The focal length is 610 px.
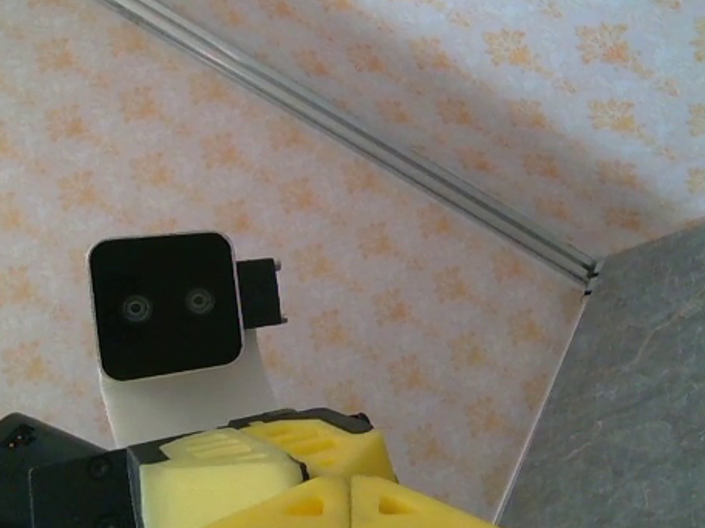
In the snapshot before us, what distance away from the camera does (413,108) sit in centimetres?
75.6

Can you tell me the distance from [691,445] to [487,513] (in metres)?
0.374

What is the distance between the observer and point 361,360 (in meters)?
0.808

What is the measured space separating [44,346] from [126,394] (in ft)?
2.099

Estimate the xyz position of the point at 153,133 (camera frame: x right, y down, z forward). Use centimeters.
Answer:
(-26.4, -17.4, 80.7)

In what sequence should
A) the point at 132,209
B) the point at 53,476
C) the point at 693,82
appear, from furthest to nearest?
1. the point at 132,209
2. the point at 693,82
3. the point at 53,476

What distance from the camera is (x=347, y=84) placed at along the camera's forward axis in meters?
0.778

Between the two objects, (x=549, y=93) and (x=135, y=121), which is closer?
(x=549, y=93)

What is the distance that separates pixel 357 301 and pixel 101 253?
2.149 ft

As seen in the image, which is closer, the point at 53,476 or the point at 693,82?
the point at 53,476

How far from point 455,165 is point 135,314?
2.307 feet

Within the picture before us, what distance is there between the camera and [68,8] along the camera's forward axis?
0.813 metres

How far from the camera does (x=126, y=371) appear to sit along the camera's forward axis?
0.172 m

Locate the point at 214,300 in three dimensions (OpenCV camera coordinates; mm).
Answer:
(-42, 11, 185)

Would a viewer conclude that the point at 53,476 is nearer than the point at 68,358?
Yes

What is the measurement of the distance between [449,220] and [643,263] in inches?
10.51

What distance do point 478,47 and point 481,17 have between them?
0.128ft

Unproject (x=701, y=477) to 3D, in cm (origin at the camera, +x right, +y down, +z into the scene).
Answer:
(27.4, 16.8, 46.6)

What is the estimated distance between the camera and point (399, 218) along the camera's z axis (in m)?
0.855

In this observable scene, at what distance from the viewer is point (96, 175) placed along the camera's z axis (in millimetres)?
782

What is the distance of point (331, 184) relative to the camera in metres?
0.843

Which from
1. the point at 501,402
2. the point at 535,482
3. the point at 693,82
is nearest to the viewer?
the point at 693,82

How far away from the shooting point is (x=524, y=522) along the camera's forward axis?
0.655 m
